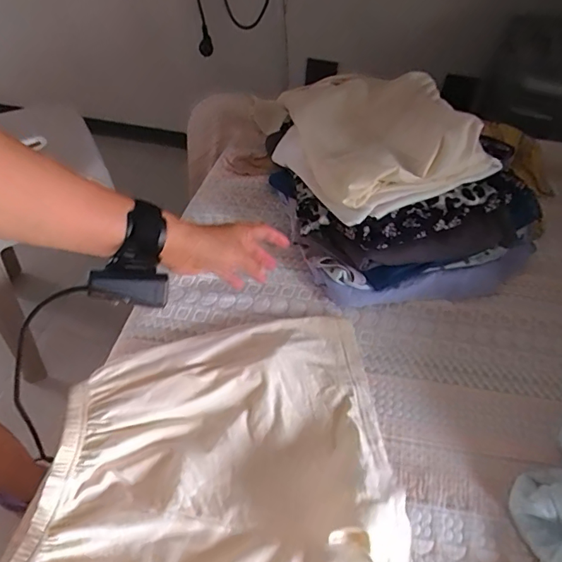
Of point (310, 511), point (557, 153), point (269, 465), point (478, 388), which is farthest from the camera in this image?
point (557, 153)

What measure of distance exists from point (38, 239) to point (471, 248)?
20.01 inches

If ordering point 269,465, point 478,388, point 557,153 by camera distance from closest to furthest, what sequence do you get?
point 269,465 → point 478,388 → point 557,153

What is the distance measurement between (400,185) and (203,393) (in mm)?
336

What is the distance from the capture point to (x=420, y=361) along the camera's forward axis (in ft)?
1.814

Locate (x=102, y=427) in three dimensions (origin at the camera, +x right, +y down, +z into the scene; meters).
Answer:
(-0.188, 0.155, 0.481)

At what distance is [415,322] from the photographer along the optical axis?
592 millimetres

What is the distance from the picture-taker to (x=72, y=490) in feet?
1.457

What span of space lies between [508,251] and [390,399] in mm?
281

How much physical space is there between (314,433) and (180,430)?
0.144m

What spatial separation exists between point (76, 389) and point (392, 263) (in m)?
0.404

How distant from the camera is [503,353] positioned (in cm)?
56.1

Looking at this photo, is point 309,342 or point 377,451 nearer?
point 377,451

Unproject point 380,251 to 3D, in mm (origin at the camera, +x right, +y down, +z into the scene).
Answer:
(124, -37, 568)

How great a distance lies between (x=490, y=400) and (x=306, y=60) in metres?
1.004

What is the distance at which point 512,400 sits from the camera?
524 mm

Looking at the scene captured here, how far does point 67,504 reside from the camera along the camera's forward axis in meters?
0.435

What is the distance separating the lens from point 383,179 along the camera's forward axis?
1.806 feet

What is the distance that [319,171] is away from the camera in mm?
599

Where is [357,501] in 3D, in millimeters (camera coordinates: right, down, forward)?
(69, 198, 408)

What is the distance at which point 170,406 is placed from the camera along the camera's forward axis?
1.638 feet

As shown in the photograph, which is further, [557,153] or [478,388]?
[557,153]
